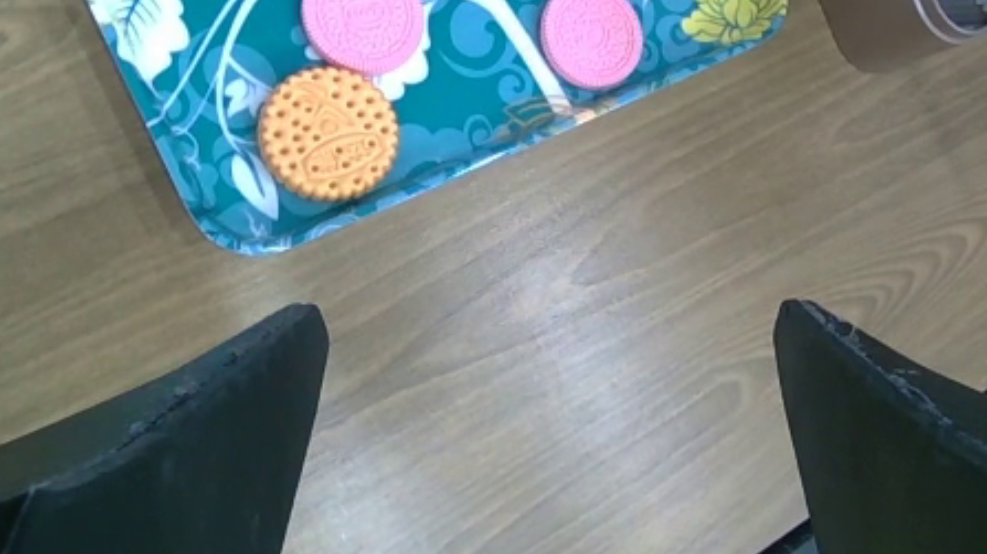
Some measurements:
(1) As a diptych made by cutting this image in two, which panel shows the orange cookie at (325, 120), right or left?
Solution: left
(2) If y increases upward from the bottom of the image, is the y of the pink cookie at (361, 9) minus the y of the orange cookie at (325, 120) negative or positive?
Solution: positive
(3) After a quarter turn to the right, which edge would the orange cookie at (325, 120) be closer to, the top or bottom?
Solution: top
